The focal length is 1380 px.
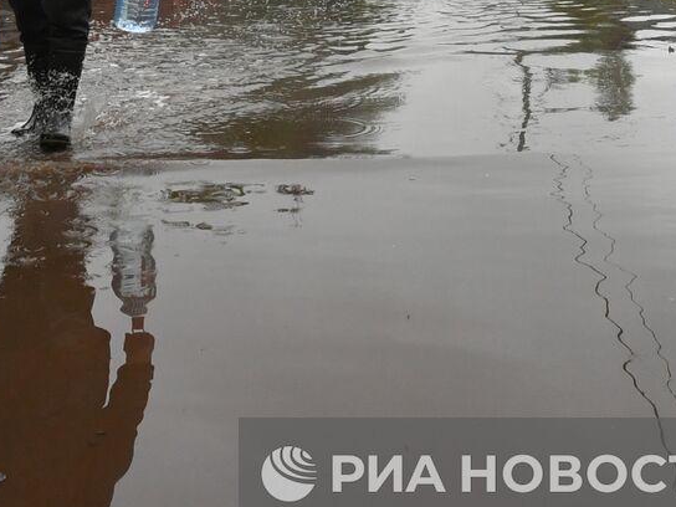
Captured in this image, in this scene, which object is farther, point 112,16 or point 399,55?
point 112,16

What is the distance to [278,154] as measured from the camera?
509cm

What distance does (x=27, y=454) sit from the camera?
2.41m

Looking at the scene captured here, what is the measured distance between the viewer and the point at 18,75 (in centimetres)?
712

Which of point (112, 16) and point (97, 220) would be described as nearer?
point (97, 220)

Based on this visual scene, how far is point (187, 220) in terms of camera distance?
159 inches

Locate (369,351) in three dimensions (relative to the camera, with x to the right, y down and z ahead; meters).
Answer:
(0.06, 0.20, 2.94)

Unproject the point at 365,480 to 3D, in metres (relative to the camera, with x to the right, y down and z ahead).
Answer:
(0.04, 0.37, 2.35)

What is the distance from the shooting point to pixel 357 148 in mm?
5242

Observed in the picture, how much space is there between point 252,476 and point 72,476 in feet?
0.99

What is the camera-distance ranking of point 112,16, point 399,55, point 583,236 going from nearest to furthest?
point 583,236 → point 399,55 → point 112,16

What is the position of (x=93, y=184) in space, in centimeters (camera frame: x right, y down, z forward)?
(-80, -22, 446)

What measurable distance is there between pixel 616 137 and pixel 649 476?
10.9ft

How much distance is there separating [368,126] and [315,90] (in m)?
1.13

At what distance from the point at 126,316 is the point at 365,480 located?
3.23 ft

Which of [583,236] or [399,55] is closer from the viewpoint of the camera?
[583,236]

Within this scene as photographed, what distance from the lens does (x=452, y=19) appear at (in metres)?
11.0

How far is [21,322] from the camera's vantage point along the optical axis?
3.09m

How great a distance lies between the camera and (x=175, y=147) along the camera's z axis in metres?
5.18

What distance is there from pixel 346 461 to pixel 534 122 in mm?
3687

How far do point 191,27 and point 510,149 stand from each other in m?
5.26

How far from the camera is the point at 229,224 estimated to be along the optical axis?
4012 mm

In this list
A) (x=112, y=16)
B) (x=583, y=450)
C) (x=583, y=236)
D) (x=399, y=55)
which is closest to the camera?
(x=583, y=450)
